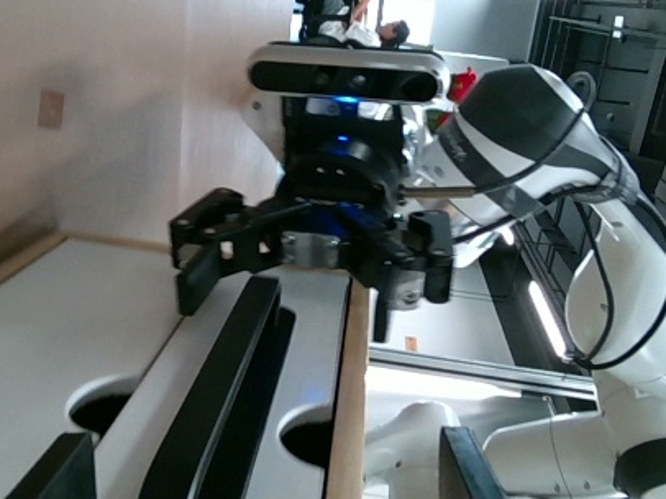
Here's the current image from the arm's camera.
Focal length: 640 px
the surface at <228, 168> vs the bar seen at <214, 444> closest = the bar seen at <214, 444>
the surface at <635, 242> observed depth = 61 cm
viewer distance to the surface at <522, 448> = 85 cm
